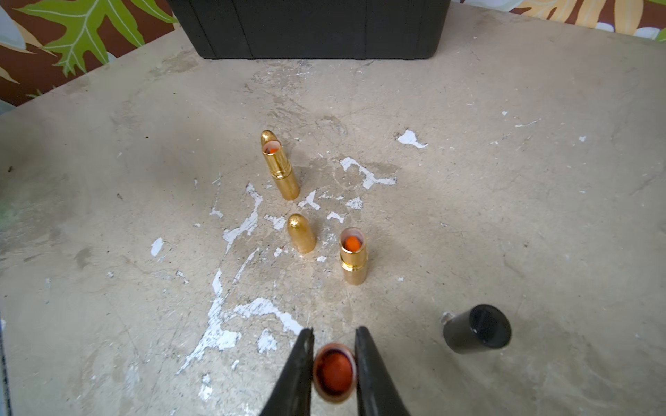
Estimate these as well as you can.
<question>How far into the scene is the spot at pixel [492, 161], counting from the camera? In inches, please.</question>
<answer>9.0 in</answer>
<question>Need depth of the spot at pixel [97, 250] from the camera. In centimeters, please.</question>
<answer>22.8 cm</answer>
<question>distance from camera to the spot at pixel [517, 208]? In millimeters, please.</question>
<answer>201 mm</answer>
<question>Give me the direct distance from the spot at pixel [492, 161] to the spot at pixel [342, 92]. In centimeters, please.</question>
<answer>19.5 cm</answer>
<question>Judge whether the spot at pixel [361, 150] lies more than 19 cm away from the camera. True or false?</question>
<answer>true</answer>
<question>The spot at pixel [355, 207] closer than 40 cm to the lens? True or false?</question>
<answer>true</answer>
